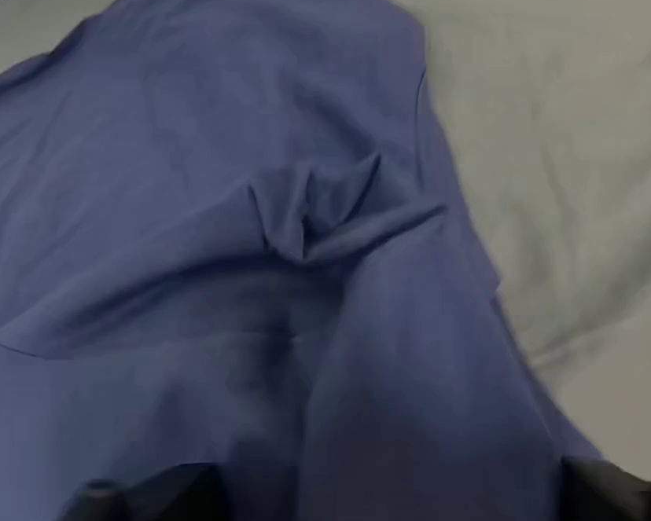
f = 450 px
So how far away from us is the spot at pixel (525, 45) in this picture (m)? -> 0.277
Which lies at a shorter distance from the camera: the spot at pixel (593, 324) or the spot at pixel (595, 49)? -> spot at pixel (593, 324)
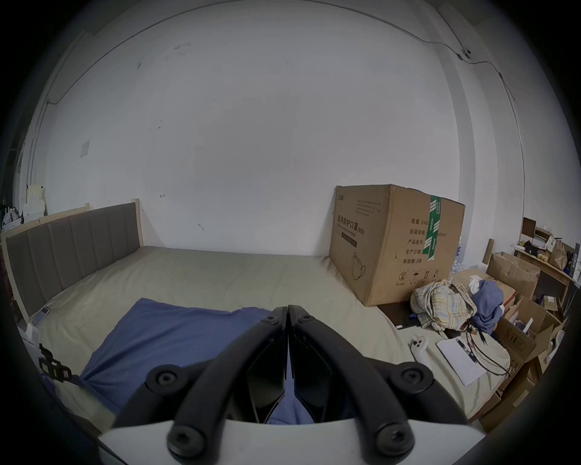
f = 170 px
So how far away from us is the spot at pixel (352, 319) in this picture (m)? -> 0.580
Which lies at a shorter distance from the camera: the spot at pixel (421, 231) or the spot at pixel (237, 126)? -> spot at pixel (421, 231)
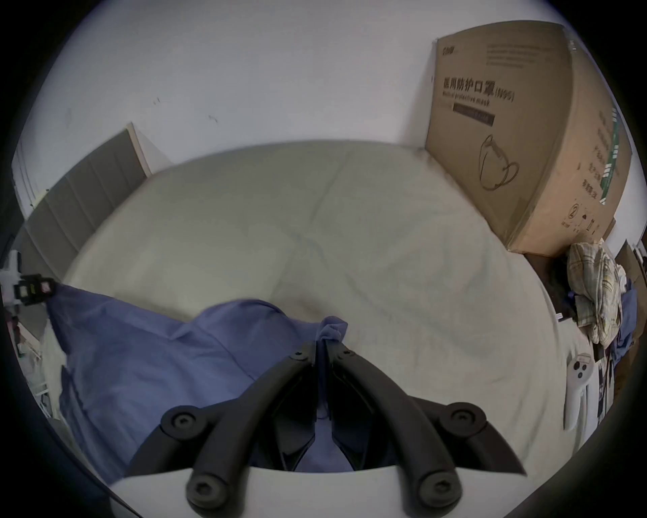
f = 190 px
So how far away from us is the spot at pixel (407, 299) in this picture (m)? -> 0.304
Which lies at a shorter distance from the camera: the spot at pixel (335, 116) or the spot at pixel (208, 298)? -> spot at pixel (208, 298)
